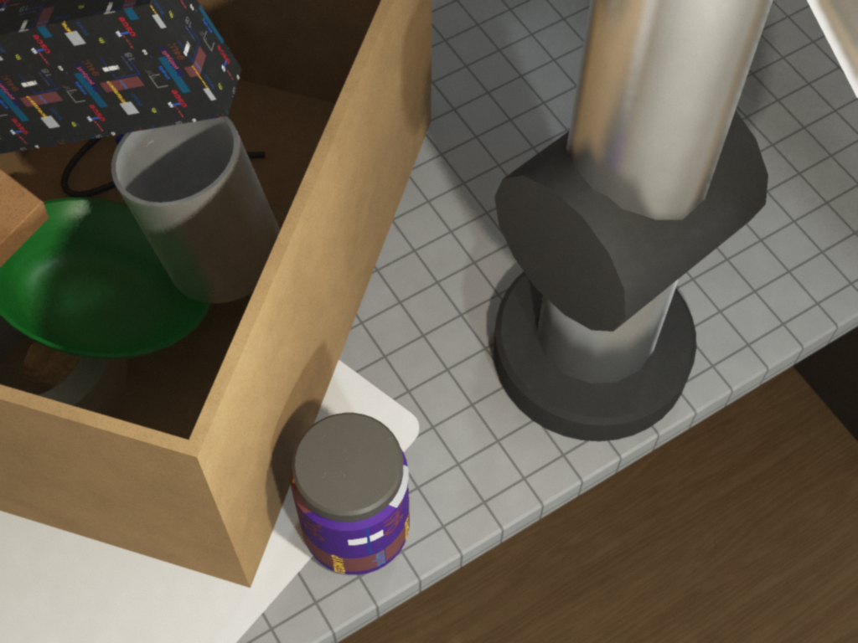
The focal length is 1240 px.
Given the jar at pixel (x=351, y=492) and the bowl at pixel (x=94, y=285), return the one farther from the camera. The bowl is deeper.
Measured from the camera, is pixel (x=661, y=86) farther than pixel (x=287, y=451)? No.
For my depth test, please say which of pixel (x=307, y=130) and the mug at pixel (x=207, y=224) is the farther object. Pixel (x=307, y=130) sits farther back.
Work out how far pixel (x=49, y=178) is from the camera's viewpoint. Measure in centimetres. I'd estimate 96.4 centimetres.
